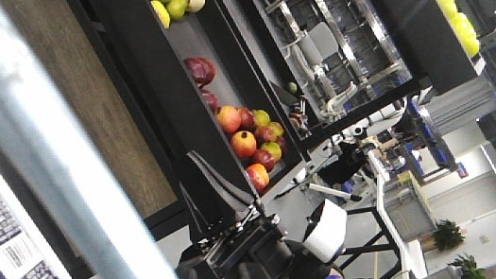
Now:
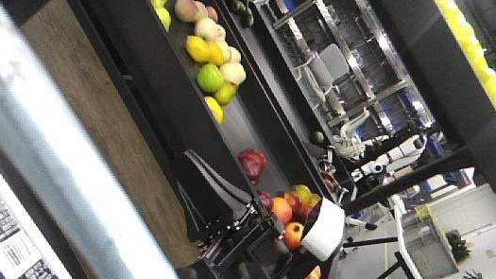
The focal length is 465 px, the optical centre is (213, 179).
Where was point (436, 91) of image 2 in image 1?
[388, 2]
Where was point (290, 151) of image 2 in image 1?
[251, 80]
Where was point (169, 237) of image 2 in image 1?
[118, 144]
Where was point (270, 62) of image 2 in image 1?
[243, 12]
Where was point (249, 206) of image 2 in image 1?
moved
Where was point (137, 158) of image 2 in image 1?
[84, 63]
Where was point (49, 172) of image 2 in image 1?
on the gripper
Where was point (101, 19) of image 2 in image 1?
out of view
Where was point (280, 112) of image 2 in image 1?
[242, 43]
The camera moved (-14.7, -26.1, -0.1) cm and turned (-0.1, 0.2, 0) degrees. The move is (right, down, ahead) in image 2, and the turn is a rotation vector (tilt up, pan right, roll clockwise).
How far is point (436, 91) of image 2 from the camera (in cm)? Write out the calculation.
Match in image 1: (388, 2)
Lens distortion: small
With the camera's turn undone = (388, 2) rotated by (0.1, -0.2, 0) degrees = (386, 1)
Parallax in y = 1 - 91 = -90 px
Pixels from centre = 1 - 179 = -178 px
Depth = (focal length * move down - pixels from centre * move ahead) / parallax = (465 * (-26.1) - (-178) * (-0.1)) / (-90) = (-12136.5 - 17.8) / (-90) = -12154.3 / (-90) = 135.0 cm
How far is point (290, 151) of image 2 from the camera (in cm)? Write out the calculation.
Match in image 1: (251, 80)
Lens distortion: small
With the camera's turn undone = (251, 80) rotated by (0.1, -0.2, 0) degrees = (249, 79)
Parallax in y = 79 - 151 = -72 px
Pixels from centre = 79 - 179 = -100 px
Depth = (focal length * move down - pixels from centre * move ahead) / parallax = (465 * (-26.1) - (-100) * (-0.1)) / (-72) = (-12136.5 - 10) / (-72) = -12146.5 / (-72) = 168.7 cm
